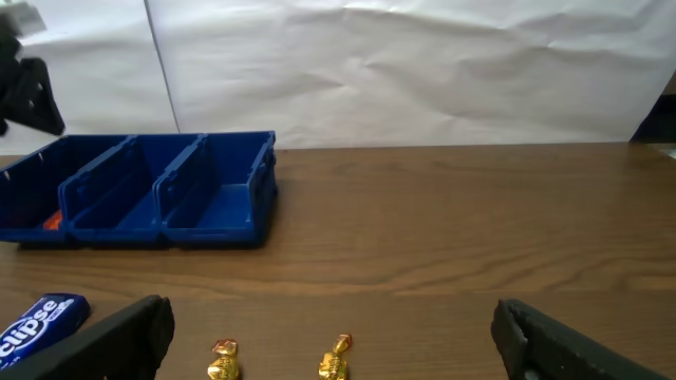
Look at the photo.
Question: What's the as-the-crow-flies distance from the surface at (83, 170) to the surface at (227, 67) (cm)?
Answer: around 26.3 cm

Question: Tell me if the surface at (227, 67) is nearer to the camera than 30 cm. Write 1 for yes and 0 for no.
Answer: 0

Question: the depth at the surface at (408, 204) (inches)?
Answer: around 17.9 in

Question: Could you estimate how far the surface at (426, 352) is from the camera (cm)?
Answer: around 26.8 cm

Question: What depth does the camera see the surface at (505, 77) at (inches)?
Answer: around 21.6 in

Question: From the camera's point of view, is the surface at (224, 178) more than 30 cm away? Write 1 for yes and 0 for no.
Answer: 1

